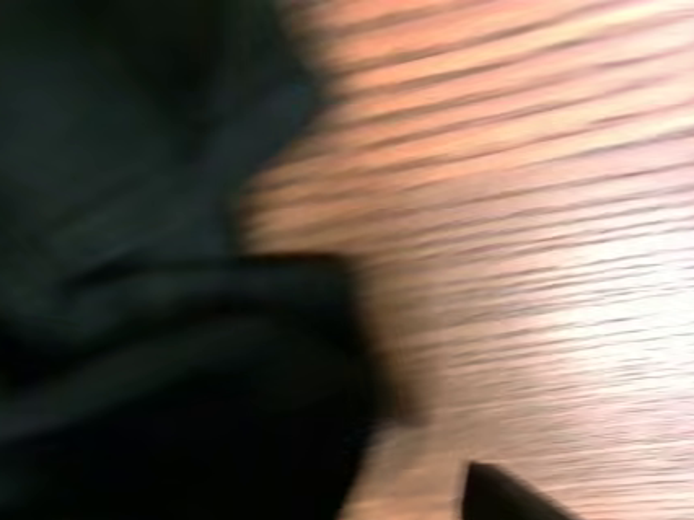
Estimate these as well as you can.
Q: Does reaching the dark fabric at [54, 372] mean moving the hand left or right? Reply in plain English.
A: To reach the dark fabric at [54, 372], the hand has to go left.
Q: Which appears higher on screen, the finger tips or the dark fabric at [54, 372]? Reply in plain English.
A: In the 2D image, the dark fabric at [54, 372] appears higher than the finger tips.
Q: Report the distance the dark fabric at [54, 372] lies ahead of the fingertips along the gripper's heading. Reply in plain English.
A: In the pointing direction, the distance still to close between the jaws and the dark fabric at [54, 372] is 1.4 cm.
